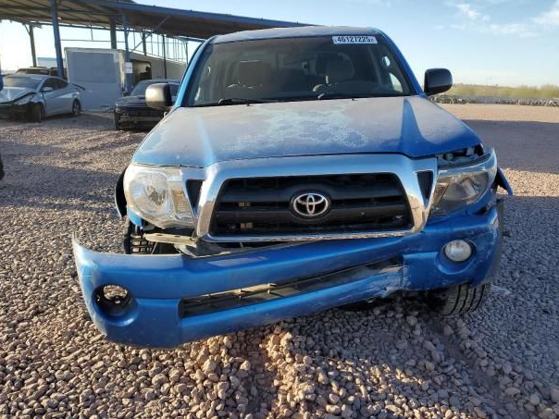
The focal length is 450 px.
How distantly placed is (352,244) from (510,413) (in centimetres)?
106

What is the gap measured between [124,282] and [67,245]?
2602 mm

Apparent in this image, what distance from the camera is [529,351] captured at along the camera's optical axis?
8.25 ft

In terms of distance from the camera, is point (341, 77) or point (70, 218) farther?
point (70, 218)

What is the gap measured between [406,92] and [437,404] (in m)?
2.21

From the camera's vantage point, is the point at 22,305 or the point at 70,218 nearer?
the point at 22,305

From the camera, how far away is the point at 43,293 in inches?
131

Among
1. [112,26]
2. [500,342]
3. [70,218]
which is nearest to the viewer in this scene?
[500,342]

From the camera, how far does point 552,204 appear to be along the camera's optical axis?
5513 mm

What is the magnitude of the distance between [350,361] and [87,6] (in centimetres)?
2556

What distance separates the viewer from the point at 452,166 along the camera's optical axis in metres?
2.19

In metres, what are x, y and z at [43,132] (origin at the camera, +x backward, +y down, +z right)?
(-12.78, -2.17, -6.66)

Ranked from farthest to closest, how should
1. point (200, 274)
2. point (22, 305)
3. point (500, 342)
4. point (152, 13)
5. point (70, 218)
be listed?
point (152, 13) > point (70, 218) > point (22, 305) > point (500, 342) > point (200, 274)

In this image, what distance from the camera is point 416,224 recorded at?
209cm

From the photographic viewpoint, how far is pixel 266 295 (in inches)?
84.8

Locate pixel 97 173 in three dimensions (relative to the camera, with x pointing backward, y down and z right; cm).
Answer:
(-759, -61, -305)

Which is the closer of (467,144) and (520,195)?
(467,144)

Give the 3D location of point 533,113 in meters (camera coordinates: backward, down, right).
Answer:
(-25.05, -5.39, 14.24)

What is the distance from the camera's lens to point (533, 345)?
2.57 metres

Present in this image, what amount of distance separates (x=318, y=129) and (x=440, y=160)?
622 mm

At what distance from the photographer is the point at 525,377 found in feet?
7.41

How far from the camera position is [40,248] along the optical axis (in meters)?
4.23

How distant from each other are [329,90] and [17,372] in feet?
8.81
